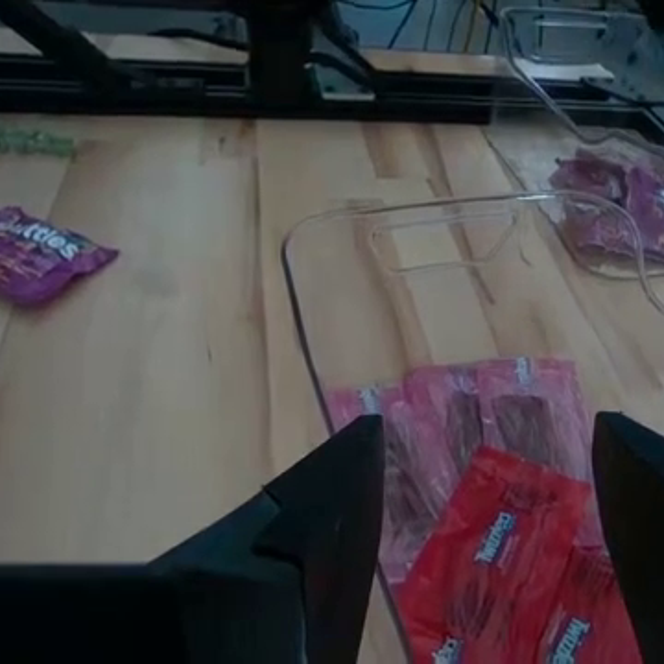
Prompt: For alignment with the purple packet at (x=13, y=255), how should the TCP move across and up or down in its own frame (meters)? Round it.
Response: left 0.25, then down 0.02

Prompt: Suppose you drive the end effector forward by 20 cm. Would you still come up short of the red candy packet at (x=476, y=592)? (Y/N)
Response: N.

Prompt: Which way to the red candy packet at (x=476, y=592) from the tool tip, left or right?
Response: right

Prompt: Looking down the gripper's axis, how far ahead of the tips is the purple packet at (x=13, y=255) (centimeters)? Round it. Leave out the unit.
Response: 25

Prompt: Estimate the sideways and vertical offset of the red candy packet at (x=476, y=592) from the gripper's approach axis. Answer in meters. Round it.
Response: right 0.01, then down 0.12

